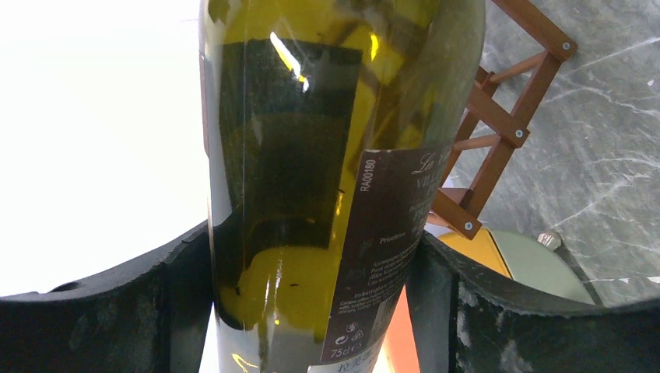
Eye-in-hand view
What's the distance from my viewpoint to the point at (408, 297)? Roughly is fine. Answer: 143 mm
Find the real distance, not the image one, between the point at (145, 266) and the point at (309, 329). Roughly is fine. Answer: 50 mm
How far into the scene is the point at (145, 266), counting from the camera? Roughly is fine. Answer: 93 mm
